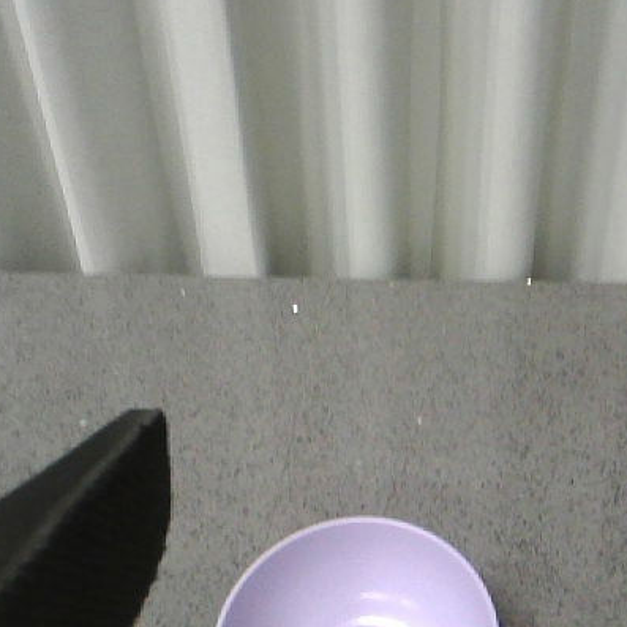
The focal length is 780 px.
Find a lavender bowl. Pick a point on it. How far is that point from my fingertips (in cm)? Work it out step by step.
Where the fingertips would meet: pixel (410, 471), depth ≈ 12.0 cm
Lavender bowl: pixel (356, 597), depth ≈ 43.1 cm
Ahead = object depth - fingertip depth = 43.1 - 12.0 = 31.1 cm
Right of the fingertips ≈ -3.0 cm
Down from the fingertips ≈ 14.6 cm
Total distance = √(ahead² + right² + down²) = √(31.1² + (-3.0)² + 14.6²) = 34.5 cm
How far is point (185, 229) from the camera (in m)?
0.776
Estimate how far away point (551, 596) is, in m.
0.458
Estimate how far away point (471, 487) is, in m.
0.528
